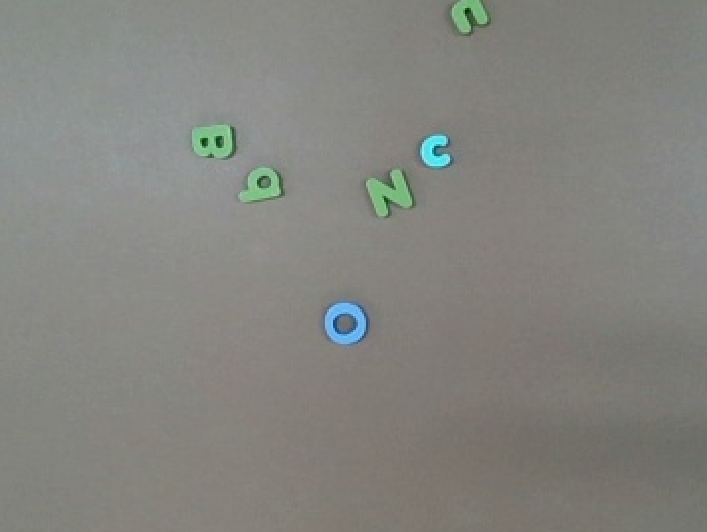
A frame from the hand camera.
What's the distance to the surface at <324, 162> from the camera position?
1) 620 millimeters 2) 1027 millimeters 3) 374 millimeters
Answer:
1) 620 millimeters
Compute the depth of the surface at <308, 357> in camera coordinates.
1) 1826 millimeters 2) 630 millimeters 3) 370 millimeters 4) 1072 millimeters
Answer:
2) 630 millimeters
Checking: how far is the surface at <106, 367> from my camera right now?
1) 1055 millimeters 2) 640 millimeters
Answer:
2) 640 millimeters
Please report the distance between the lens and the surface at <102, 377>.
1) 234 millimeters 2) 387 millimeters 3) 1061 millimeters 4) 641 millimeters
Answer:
4) 641 millimeters
